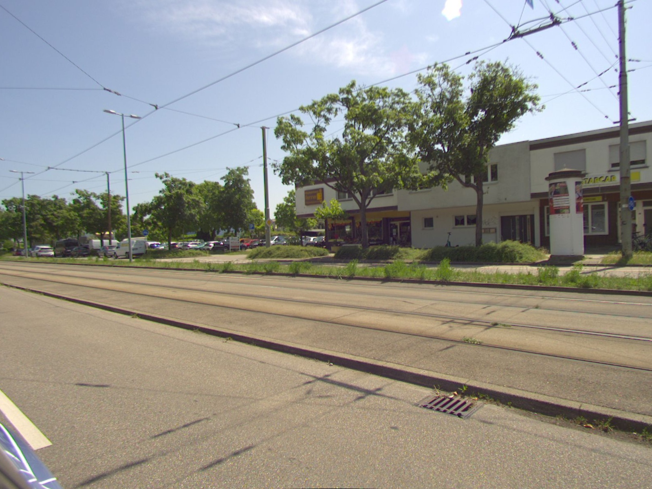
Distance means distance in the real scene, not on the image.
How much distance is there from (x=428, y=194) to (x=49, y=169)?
24.0 metres

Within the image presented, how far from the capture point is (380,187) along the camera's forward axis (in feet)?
86.3

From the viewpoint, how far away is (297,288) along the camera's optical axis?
1242 cm

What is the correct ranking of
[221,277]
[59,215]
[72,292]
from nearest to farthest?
[72,292], [221,277], [59,215]

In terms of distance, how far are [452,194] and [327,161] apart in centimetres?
999

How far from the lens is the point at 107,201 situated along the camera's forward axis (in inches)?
2328

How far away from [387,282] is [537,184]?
59.1 ft

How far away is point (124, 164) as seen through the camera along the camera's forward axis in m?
28.2

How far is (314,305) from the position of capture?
9.11m

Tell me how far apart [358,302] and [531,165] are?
21537 mm

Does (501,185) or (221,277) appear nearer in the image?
(221,277)

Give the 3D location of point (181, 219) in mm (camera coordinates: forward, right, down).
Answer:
(45037, -15835, -2736)

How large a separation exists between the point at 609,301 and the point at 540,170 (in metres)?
19.9

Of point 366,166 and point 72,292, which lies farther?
point 366,166

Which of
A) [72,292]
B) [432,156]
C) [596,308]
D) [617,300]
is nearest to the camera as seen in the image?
[596,308]

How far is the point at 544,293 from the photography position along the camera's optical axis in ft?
30.3

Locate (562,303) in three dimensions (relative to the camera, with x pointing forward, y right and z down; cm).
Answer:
(806, 476, 115)

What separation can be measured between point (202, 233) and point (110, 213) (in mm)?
23023

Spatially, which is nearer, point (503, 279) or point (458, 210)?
point (503, 279)

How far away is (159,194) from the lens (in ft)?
156

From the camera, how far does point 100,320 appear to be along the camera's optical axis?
8.88 metres

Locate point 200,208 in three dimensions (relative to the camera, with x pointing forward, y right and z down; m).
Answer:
(44.23, -13.50, -3.78)

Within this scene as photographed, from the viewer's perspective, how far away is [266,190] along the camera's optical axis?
109 ft
